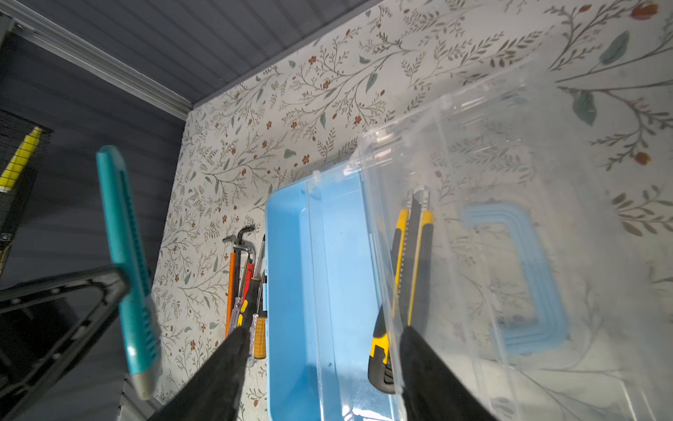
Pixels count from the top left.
In terms of distance to the camera, which is greater: point (54,282) or the blue handle at (528,277)?
Answer: The blue handle at (528,277)
Has point (483,184) got more than 11 cm of space between it and the camera? True or false?
Answer: True
camera to point (557,260) distance pls
[cm]
Answer: Approx. 21.2 cm
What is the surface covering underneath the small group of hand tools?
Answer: The hand tools are lying on a white covering patterned with leaves and branches.
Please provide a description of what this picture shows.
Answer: The picture shows a clear plastic container and a light blue tray on a leaf-patterned surface, with yellow-and-black tools, a small group of hand tools nearby, and a teal object held up at the left.
Which is nearest the camera out of the point at (238,237) and point (399,280)?
Answer: Point (399,280)
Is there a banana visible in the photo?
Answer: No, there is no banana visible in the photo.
